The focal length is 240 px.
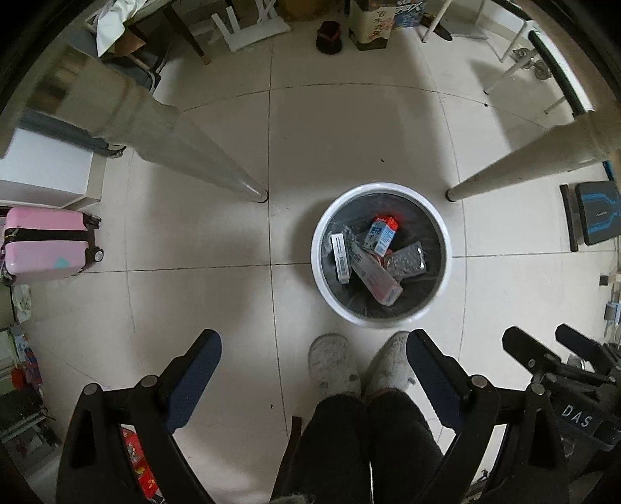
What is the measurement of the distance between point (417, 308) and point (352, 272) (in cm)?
19.2

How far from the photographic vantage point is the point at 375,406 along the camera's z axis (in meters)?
0.52

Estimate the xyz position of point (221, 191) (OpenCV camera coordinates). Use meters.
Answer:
(-0.274, -0.220, 0.673)

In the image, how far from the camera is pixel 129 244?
2.316ft

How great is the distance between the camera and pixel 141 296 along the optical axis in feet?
2.32

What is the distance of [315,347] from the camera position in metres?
0.64

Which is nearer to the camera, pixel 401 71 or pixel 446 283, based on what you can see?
pixel 446 283

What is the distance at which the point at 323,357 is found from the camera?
61.6 cm

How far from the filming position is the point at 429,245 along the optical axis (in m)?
0.42

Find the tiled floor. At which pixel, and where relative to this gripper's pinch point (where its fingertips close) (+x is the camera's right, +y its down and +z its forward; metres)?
(194, 240), offset (-0.365, -0.103, 0.552)

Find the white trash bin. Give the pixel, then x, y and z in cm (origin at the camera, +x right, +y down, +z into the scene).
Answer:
(318,268), at (1.4, 0.9, 40.9)

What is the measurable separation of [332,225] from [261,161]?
37.4 centimetres

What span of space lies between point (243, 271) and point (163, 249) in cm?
31.3

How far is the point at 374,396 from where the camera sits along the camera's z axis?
1.867 feet

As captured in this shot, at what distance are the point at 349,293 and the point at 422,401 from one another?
21.42 inches

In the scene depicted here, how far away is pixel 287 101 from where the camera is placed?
25.72 inches

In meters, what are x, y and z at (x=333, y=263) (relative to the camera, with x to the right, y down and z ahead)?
(0.046, 0.002, 0.490)

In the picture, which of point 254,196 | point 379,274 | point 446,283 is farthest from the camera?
point 254,196

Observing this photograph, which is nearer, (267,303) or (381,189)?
(381,189)
